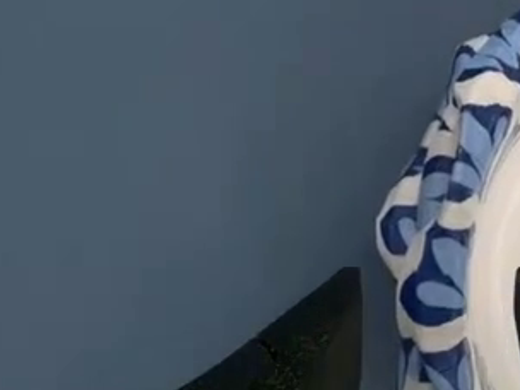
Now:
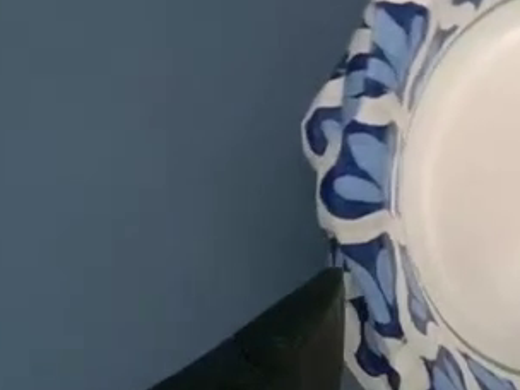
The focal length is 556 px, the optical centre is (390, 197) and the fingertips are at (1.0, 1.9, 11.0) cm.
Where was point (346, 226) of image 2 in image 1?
[428, 334]
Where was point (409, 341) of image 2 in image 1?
out of view
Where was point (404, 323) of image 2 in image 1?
out of view
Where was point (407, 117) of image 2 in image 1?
[483, 210]
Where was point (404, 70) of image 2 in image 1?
[486, 170]
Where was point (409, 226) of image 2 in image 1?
[484, 324]
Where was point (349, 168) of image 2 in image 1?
[432, 273]
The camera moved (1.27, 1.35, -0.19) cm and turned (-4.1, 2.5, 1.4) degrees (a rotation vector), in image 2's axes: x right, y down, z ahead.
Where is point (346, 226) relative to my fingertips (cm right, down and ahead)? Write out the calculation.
Match in image 1: (428, 334)
Lens distortion: small
Corrected for the turn = (428, 334) rotated by (4.1, -2.5, -1.4) degrees = (406, 292)
Parallax in y = 292 − 226 = 66 px
Pixels from centre = 292 − 197 = 95 px
Depth = (focal length × move down − pixels from centre × move ahead) ÷ parallax = (556 × 1.35 − 95 × (-0.19)) ÷ 66 = (750.6 − (-18.05)) ÷ 66 = 768.65 ÷ 66 = 11.6 cm
Right of the camera = (x − centre x) × depth ÷ focal length = (346 − 390) × 11.6 ÷ 556 = -0.9 cm
Down from the camera = (y − centre y) × depth ÷ focal length = (226 − 197) × 11.6 ÷ 556 = 0.6 cm
From the fingertips = (right, down, depth) − fingertips = (-0.9, 0.6, 11.6) − (1.0, 1.9, 11.0) = (-1.9, -1.3, 0.6) cm
Between the fingers? maybe
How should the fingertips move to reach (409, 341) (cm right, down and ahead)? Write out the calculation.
Match in image 1: out of view, so can't triangulate
Depth ≈ 12.4 cm
Right of the camera = (x − centre x) × depth ÷ focal length = (409 − 390) × 12.4 ÷ 556 = 0.4 cm
Down from the camera = (y − centre y) × depth ÷ focal length = (341 − 197) × 12.4 ÷ 556 = 3.2 cm
From the fingertips = (right, down, depth) − fingertips = (0.4, 3.2, 12.4) − (1.0, 1.9, 11.0) = (-0.6, 1.3, 1.4) cm
Between the fingers? maybe
